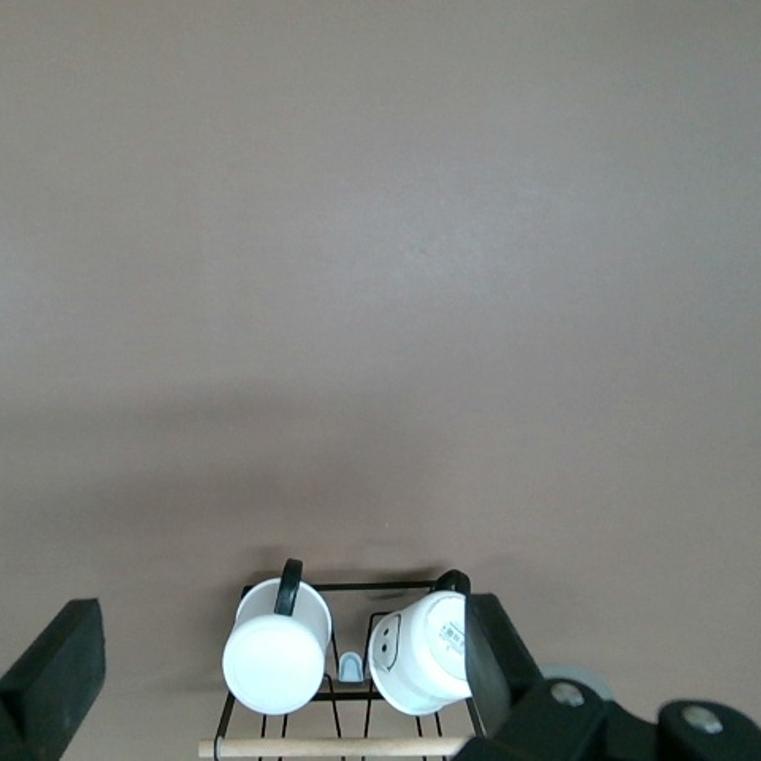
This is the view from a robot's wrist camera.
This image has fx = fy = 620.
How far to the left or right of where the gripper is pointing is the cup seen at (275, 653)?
left 2.9 cm
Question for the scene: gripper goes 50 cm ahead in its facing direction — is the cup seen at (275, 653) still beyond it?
no
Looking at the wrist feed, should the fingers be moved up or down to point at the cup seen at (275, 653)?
down
